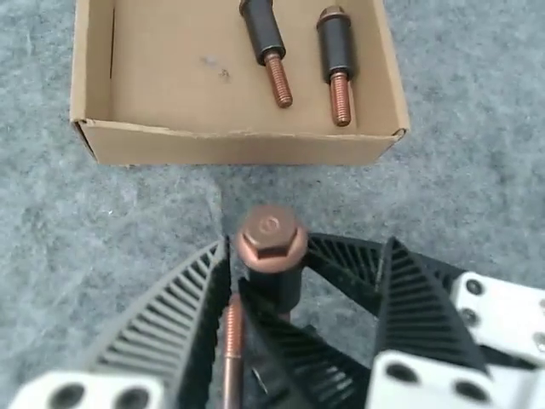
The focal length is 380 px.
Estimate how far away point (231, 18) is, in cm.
23.7
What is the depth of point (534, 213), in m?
0.23
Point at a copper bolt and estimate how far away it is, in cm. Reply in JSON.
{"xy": [271, 241], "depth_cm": 10.3}
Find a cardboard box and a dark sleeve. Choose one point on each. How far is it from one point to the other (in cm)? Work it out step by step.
Cardboard box: pixel (94, 141), depth: about 17.2 cm
Dark sleeve: pixel (277, 285), depth: about 10.8 cm
Gap in the image plane: about 9.5 cm
Depth gap = 17.2 - 10.8 = 6.4 cm
Total distance = sqrt(gap in the image plane^2 + depth gap^2) = sqrt(9.5^2 + 6.4^2) = 11.5 cm
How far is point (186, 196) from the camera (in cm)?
20.1
